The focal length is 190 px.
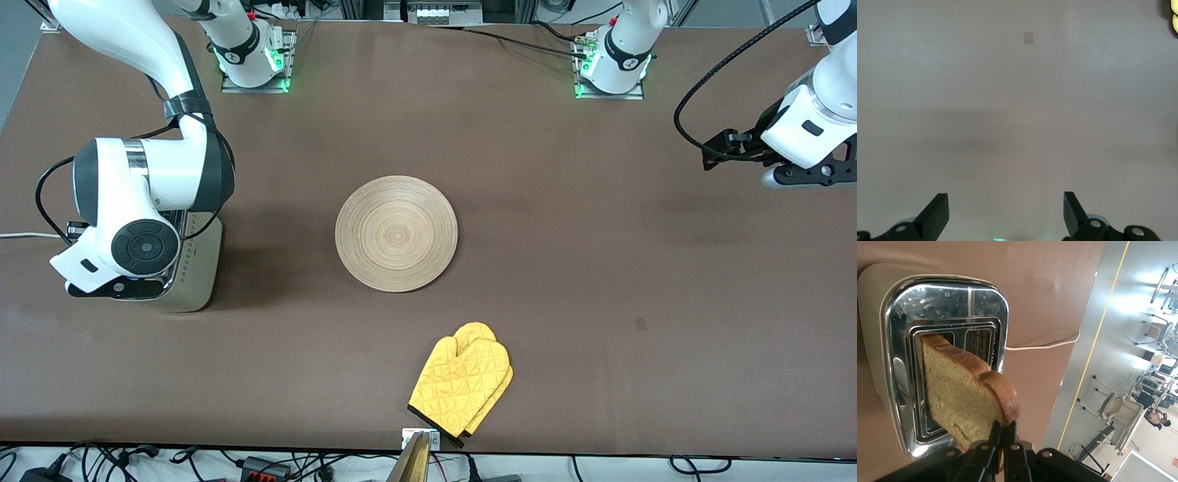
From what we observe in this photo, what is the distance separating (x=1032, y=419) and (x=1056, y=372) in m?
0.226

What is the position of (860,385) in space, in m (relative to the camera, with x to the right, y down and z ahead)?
(-0.281, 0.041, 0.340)

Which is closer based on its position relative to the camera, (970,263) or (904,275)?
(904,275)

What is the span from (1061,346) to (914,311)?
0.624 m

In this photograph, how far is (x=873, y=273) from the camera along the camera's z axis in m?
0.241

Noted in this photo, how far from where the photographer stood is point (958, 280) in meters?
0.209

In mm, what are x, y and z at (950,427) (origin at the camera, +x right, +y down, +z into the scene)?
(-73, 69, 206)

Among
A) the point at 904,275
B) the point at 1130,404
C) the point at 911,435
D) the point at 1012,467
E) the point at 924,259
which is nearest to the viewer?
the point at 1012,467

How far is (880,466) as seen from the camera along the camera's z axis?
43.3 cm

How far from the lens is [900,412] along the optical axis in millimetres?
222

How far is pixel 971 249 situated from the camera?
1.227 ft

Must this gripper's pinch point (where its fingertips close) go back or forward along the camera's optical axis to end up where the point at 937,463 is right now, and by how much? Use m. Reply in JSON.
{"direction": "back", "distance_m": 0.063}

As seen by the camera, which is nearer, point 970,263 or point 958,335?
point 958,335

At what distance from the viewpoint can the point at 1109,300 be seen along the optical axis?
2731 mm

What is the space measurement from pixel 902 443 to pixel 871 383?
17.5 cm

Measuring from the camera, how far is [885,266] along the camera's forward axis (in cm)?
26.6

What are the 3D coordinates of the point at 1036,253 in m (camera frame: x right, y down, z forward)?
(0.046, -0.274, 0.487)

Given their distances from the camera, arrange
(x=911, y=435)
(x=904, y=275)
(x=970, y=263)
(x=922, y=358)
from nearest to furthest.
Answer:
(x=904, y=275), (x=922, y=358), (x=911, y=435), (x=970, y=263)

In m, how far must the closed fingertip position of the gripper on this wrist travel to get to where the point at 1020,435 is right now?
0.705

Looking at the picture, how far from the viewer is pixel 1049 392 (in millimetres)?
842

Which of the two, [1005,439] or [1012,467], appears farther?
[1005,439]

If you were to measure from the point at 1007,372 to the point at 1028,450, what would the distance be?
0.483 meters

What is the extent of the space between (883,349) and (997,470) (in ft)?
0.525

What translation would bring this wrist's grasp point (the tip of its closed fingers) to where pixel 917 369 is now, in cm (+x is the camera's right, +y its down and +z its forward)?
(-10.2, -5.2, 5.1)

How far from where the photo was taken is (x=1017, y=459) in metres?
0.104

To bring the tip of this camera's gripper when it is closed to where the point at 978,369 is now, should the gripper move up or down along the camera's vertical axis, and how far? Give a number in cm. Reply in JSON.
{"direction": "up", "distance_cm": 5.4}

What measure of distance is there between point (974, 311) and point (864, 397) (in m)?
0.289
